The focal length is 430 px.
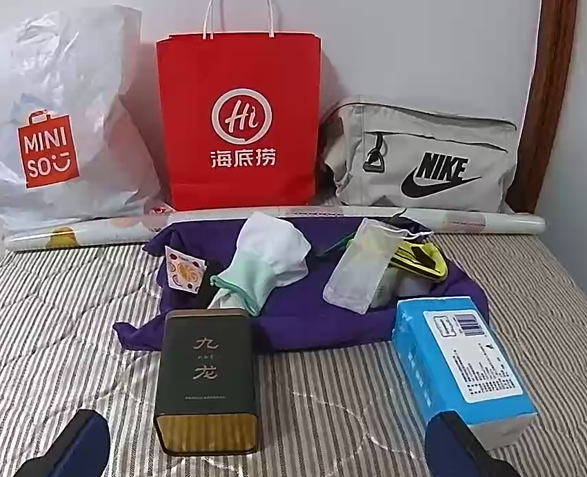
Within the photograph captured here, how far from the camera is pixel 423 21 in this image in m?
0.667

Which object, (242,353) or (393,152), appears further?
(393,152)

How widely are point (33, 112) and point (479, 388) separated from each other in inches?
24.04

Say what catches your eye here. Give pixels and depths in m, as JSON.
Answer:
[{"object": "grey Nike bag", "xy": [420, 165], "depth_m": 0.639}, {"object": "red paper bag", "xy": [241, 123], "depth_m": 0.596}, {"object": "blue tissue pack", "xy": [461, 365], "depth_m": 0.342}, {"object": "white Miniso bag", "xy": [61, 123], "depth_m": 0.489}, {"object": "purple cloth", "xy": [310, 327], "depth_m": 0.413}, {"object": "small fruit-print packet", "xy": [183, 270], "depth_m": 0.483}]

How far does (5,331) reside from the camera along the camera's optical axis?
0.418 metres

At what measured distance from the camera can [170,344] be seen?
13.48 inches

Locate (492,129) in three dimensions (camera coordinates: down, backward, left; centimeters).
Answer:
(-19.9, -66.7, -34.7)

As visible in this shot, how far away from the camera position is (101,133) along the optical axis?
50.7 centimetres

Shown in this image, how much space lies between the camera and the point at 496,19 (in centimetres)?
67.8

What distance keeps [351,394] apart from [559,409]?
0.238 metres

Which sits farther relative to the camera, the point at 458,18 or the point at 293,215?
the point at 458,18

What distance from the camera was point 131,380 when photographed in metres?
0.379

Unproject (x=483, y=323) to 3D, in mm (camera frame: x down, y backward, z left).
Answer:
(81, -395, -195)

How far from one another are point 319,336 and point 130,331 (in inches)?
7.55

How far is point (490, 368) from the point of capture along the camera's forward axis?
0.340 meters

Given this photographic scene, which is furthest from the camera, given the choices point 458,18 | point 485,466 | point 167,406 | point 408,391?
point 458,18

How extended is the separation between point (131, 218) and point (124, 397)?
11.23 inches

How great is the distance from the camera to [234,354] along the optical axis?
1.109ft
